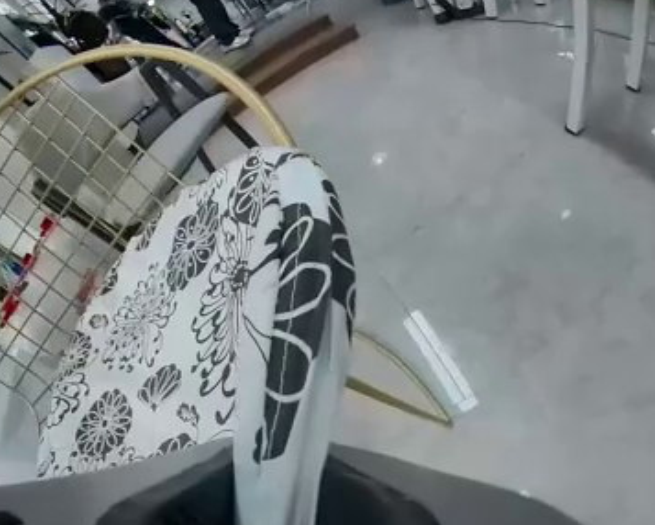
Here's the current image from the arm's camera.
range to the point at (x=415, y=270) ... 70.5 centimetres
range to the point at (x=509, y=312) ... 55.8 centimetres
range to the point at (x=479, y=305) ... 59.4 centimetres
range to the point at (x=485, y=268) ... 63.1 centimetres
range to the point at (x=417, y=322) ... 63.3 centimetres
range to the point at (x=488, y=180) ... 74.9 centimetres
